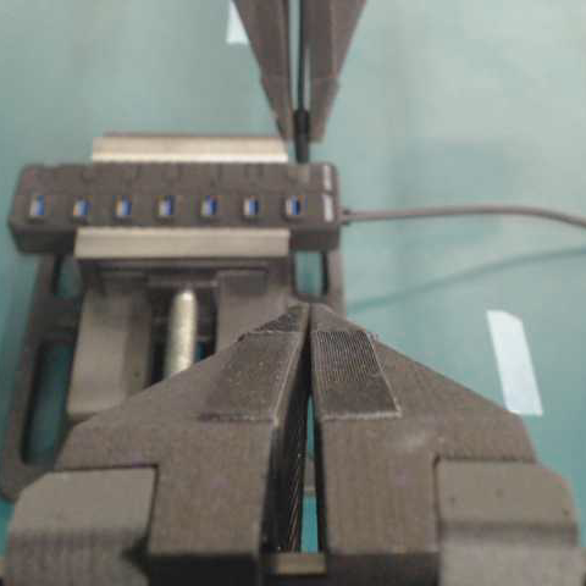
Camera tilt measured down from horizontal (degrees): 54
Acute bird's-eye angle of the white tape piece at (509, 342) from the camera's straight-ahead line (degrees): 4
